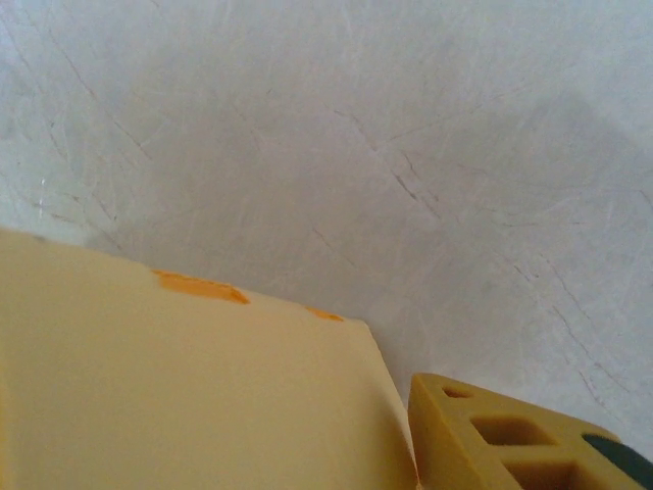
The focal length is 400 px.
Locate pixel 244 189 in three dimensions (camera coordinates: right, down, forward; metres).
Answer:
(-0.023, -0.017, 0.119)

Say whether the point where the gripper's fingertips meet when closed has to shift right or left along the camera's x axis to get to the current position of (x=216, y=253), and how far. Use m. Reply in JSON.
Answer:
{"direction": "left", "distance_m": 0.034}

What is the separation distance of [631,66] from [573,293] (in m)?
0.053

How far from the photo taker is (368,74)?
0.102m

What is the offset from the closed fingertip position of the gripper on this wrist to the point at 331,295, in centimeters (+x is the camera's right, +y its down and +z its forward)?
(0.1, -2.1, 2.6)

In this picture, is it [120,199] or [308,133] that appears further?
[120,199]

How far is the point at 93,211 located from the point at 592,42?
14.9 centimetres

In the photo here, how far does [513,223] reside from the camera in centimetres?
10.1

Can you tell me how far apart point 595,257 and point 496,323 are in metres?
0.029

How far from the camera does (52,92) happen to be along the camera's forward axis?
129 millimetres

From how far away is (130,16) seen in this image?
116mm

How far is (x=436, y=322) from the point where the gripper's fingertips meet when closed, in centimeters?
3.8

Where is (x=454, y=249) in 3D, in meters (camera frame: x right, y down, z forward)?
(0.035, 0.001, 0.106)

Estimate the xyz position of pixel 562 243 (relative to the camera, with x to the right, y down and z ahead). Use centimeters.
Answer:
(6.0, -0.1, 9.9)

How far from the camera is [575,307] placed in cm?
10.1

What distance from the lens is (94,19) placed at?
4.71 inches

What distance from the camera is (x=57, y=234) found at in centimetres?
14.2

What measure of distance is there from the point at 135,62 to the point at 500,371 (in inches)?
5.45

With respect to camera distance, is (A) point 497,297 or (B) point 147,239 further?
(B) point 147,239

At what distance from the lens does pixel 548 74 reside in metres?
0.092

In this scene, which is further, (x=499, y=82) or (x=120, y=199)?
(x=120, y=199)

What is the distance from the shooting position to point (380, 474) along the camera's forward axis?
0.072 m

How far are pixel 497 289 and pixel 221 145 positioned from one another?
3.42 inches

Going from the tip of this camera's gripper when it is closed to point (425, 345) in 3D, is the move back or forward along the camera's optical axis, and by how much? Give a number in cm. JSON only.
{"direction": "forward", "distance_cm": 2.1}

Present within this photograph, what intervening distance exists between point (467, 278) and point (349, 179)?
41 millimetres
